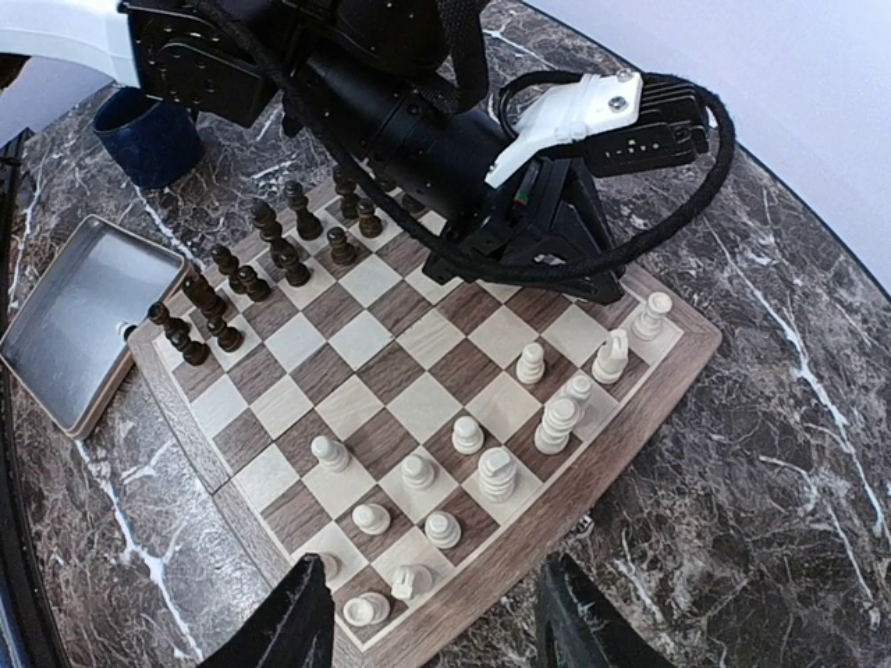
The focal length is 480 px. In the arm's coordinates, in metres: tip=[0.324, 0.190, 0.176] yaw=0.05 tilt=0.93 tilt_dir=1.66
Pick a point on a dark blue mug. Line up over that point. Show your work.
Dark blue mug: at (149, 135)
Where the gripper would land: (450, 570)
Offset right in the image ≈ -0.256 m
Offset up in the image ≈ 0.322 m
Image right, in the arm's axes = (cos(yaw), sin(yaw)) = (cos(0.05), sin(0.05)) = (0.999, 0.050)
Image up, in the arm's axes = (-sin(yaw), cos(yaw)) = (-0.050, 0.999)
Move = offset right × image right + offset up × image up = -0.256 × (0.999, 0.050) + 0.322 × (-0.050, 0.999) = (-0.272, 0.309) m
Goal = tip + move = (0.324, 0.190) + (-0.272, 0.309) = (0.052, 0.499) m
Length of the move = √((-0.272)² + 0.309²) = 0.412 m
Lined up already (within 0.02 m)? 0.412 ≥ 0.02, so no
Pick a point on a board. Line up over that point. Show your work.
Board: at (372, 355)
Where the gripper would land: (450, 570)
Offset right in the image ≈ -0.043 m
Offset up in the image ≈ 0.119 m
Image right, in the arm's axes = (cos(yaw), sin(yaw)) = (cos(0.05), sin(0.05)) = (0.999, 0.050)
Image up, in the arm's axes = (-sin(yaw), cos(yaw)) = (-0.050, 0.999)
Move = offset right × image right + offset up × image up = -0.043 × (0.999, 0.050) + 0.119 × (-0.050, 0.999) = (-0.049, 0.117) m
Goal = tip + move = (0.324, 0.190) + (-0.049, 0.117) = (0.275, 0.307) m
Length of the move = √((-0.049)² + 0.117²) = 0.127 m
Lined up already (within 0.02 m)? 0.127 ≥ 0.02, so no
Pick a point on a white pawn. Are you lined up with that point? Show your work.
White pawn: at (648, 323)
Where the gripper would land: (450, 570)
Offset right in the image ≈ 0.116 m
Offset up in the image ≈ 0.126 m
Image right, in the arm's axes = (cos(yaw), sin(yaw)) = (cos(0.05), sin(0.05)) = (0.999, 0.050)
Image up, in the arm's axes = (-sin(yaw), cos(yaw)) = (-0.050, 0.999)
Move = offset right × image right + offset up × image up = 0.116 × (0.999, 0.050) + 0.126 × (-0.050, 0.999) = (0.110, 0.132) m
Goal = tip + move = (0.324, 0.190) + (0.110, 0.132) = (0.434, 0.322) m
Length of the move = √(0.110² + 0.132²) = 0.172 m
Lined up (within 0.02 m)? 0.172 ≥ 0.02, so no
